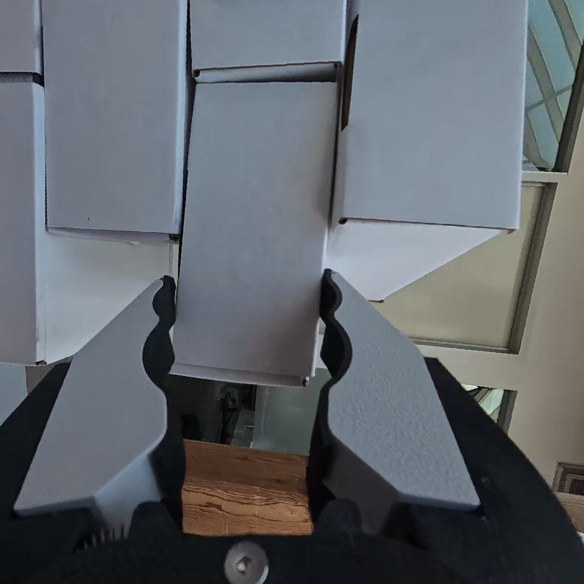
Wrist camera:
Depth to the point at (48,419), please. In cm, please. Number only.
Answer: 6.9
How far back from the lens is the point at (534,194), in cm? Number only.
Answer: 216.4
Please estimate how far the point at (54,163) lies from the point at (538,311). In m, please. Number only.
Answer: 2.492
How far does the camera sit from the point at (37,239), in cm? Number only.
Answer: 13.2
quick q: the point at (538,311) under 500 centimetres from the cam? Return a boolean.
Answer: True
